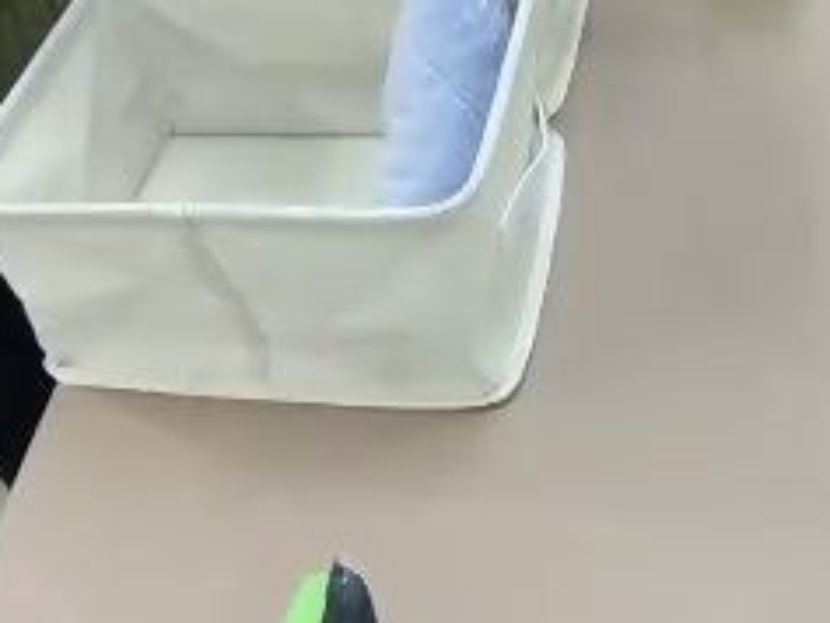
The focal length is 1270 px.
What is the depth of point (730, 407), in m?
0.638
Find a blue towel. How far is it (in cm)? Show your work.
Location: (450, 36)
Endpoints: (394, 35), (503, 59)
Size in pixels = sqrt((503 - 394)^2 + (59 - 35)^2) = 112 px
Real size ≈ 5.8 cm
Depth = focal length * real size / size in pixels = 1270 * 5.8 / 112 = 65.8 cm
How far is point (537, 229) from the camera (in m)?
0.709
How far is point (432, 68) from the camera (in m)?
0.645
